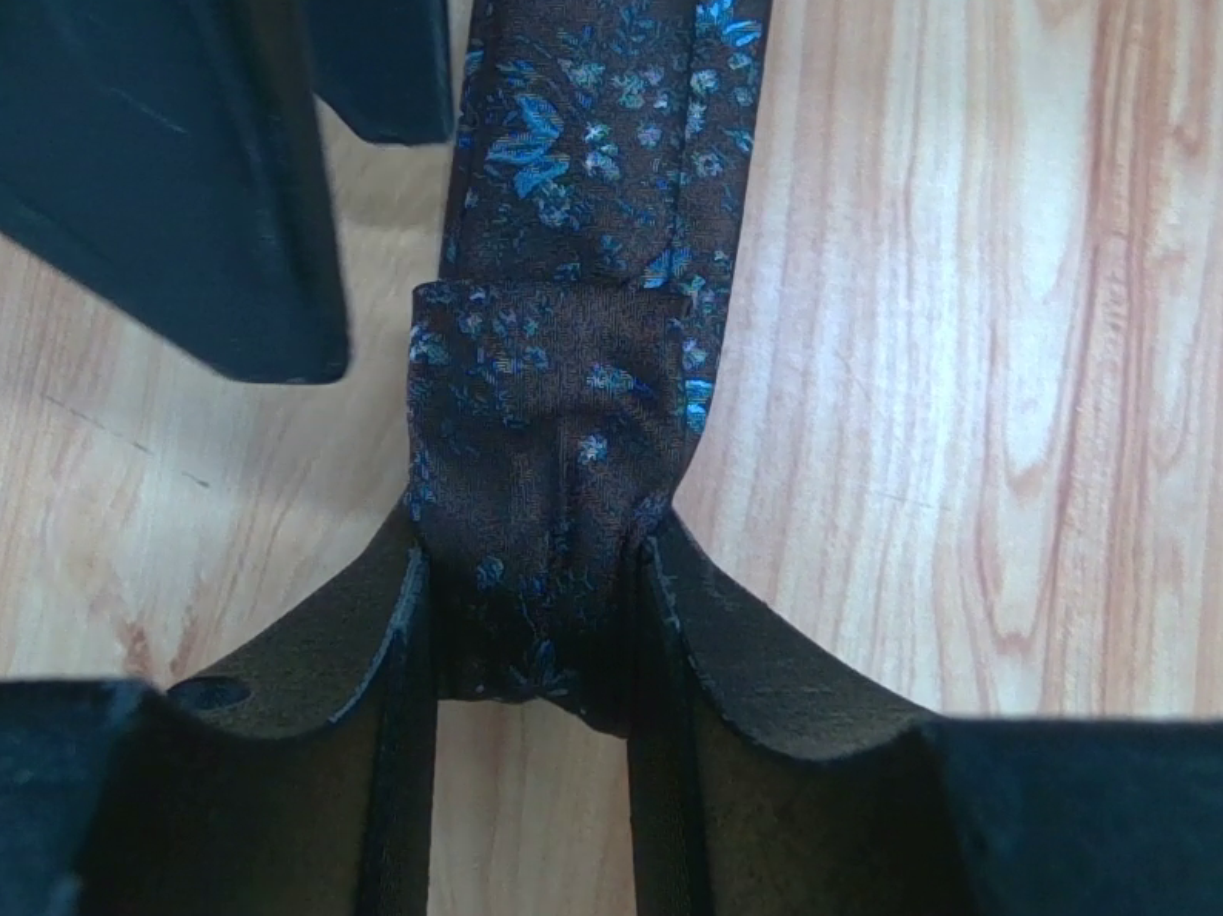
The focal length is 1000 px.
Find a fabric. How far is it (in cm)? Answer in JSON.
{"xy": [570, 314], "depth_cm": 12.6}
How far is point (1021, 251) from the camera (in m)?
0.158
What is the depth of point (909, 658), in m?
0.150
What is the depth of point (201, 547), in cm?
15.8
